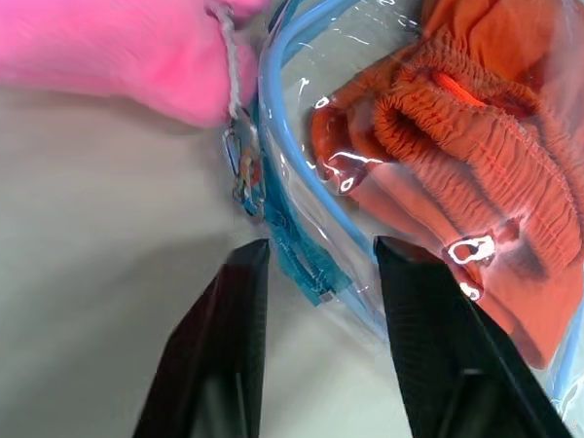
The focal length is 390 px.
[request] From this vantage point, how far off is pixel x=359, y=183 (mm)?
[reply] 124 millimetres
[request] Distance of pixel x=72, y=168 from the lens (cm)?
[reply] 12 centimetres
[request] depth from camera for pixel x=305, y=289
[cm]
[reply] 11 centimetres
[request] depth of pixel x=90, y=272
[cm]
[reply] 11 centimetres
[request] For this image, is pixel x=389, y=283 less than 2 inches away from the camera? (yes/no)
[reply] no
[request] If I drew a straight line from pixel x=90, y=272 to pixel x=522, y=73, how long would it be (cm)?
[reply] 17 centimetres
